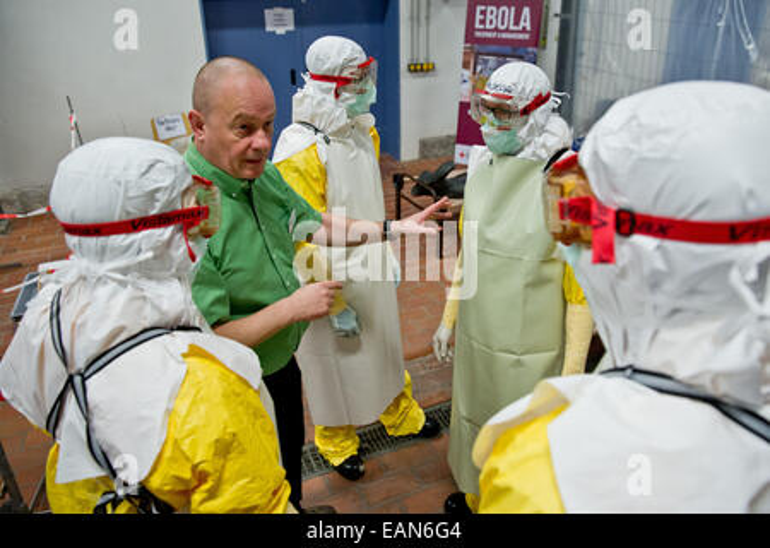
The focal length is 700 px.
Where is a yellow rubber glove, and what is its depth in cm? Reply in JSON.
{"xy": [575, 326], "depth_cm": 230.9}
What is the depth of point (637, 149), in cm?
134.4
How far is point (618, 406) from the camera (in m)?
1.37
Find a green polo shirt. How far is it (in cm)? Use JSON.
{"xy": [252, 254], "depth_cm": 222.7}
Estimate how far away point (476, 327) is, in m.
2.52
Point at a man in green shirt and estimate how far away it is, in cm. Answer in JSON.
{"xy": [264, 238], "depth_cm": 228.2}
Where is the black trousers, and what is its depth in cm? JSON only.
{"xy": [290, 423], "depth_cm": 256.9}
